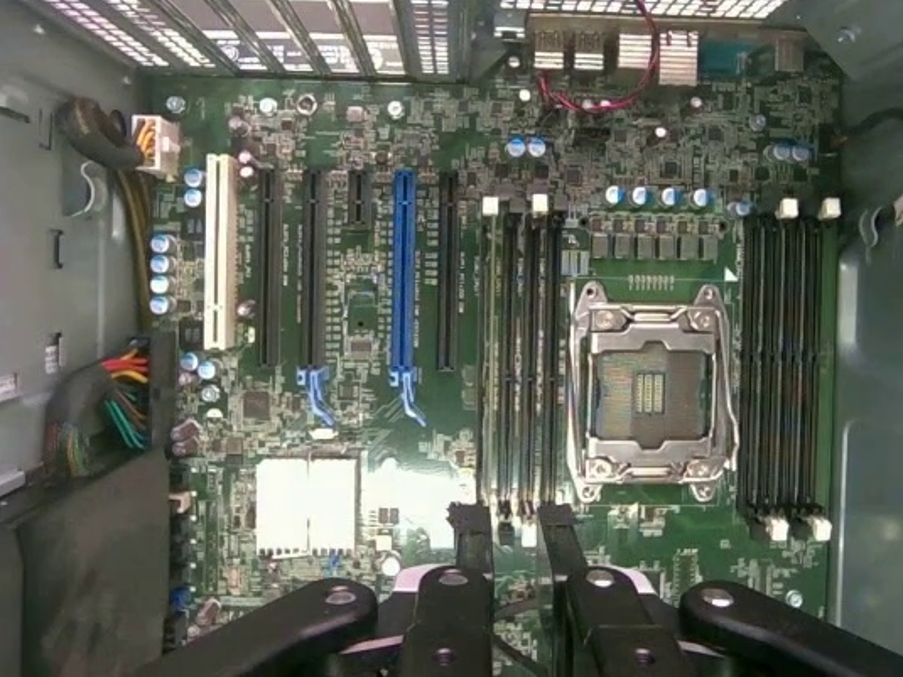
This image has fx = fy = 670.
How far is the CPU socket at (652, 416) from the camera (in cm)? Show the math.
Physical size: about 8.3 cm
Opposite edges: (652, 304), (652, 482)
Size in pixels = 482 - 304 = 178 px
Distance = focal length * physical size / size in pixels = 670 * 8.3 / 178 = 31.2 cm
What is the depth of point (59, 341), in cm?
24.7
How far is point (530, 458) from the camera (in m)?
0.312
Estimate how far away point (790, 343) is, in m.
0.314
